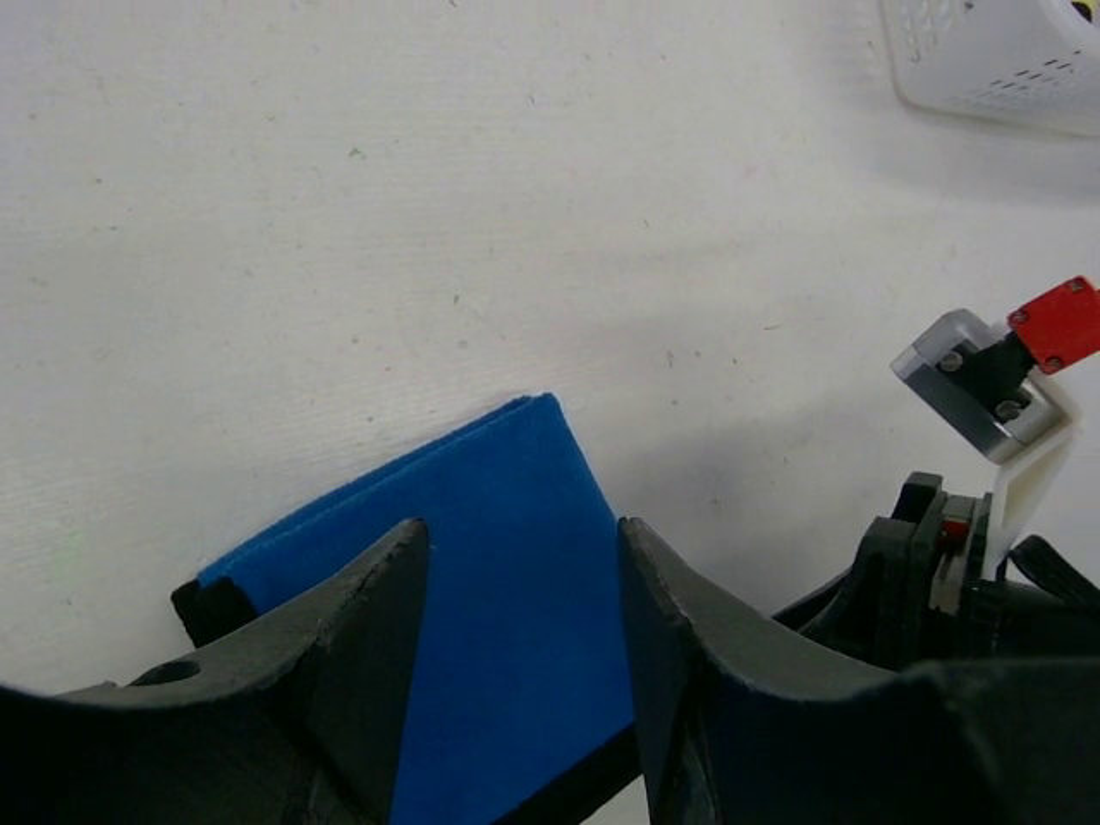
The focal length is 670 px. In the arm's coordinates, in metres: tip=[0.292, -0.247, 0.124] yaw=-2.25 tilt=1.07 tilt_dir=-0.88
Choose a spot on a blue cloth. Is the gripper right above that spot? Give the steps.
Blue cloth: pixel (499, 568)
Going straight down, the gripper lands at: (429, 535)
Gap right in the image ≈ 0.023 m
Gap up in the image ≈ -0.012 m
Image right, in the arm's axes = (cos(yaw), sin(yaw)) = (cos(-2.25), sin(-2.25)) = (-0.628, -0.778)
Image up, in the arm's axes = (-sin(yaw), cos(yaw)) = (0.778, -0.628)
Move = gap right × image right + gap up × image up = 0.023 × (-0.628, -0.778) + (-0.012) × (0.778, -0.628) = (-0.024, -0.010) m
New position = tip + move = (0.292, -0.247) + (-0.024, -0.010) = (0.268, -0.257) m
Distance to move = √((-0.024)² + (-0.010)²) = 0.026 m
Lined up (within 0.02 m)? 0.026 ≥ 0.02, so no
